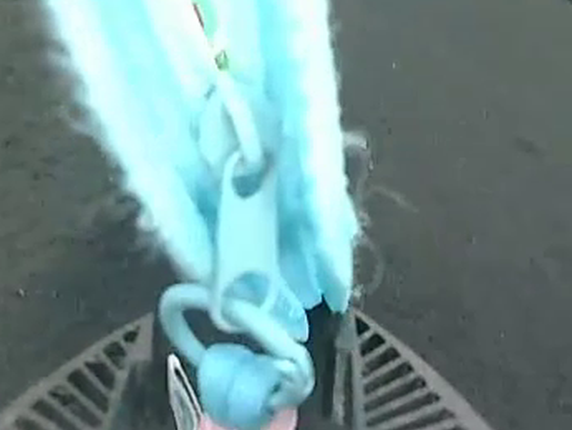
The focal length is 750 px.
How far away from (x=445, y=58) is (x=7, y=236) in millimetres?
219

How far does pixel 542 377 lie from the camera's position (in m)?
0.282

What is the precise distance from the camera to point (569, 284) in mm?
311

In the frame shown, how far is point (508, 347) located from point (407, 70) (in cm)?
13.3

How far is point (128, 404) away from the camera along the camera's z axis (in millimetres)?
112

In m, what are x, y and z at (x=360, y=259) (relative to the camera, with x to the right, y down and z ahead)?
(0.027, 0.017, 0.283)

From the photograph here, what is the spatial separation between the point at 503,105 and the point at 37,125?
0.687 ft

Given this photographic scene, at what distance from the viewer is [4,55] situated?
10.92 inches

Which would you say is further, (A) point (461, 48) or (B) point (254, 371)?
(A) point (461, 48)

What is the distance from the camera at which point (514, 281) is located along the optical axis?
11.88 inches

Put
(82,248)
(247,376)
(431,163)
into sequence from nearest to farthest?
1. (247,376)
2. (82,248)
3. (431,163)

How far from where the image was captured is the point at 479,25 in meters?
0.382

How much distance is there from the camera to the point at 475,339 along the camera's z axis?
28.1 cm

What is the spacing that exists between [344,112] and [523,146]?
8.5 centimetres

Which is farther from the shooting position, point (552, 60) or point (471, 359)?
point (552, 60)

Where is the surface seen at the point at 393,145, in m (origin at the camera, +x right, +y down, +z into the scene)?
(0.045, -0.029, 0.319)

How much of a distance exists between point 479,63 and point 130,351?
28.8cm

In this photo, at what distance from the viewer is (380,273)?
28.3 centimetres

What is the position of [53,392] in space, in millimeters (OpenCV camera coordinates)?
(-33, 25, 105)

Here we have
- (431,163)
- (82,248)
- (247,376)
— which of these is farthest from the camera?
(431,163)

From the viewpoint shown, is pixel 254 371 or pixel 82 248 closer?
pixel 254 371

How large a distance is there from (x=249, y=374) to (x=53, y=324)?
0.438ft

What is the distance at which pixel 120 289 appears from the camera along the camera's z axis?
9.55 inches
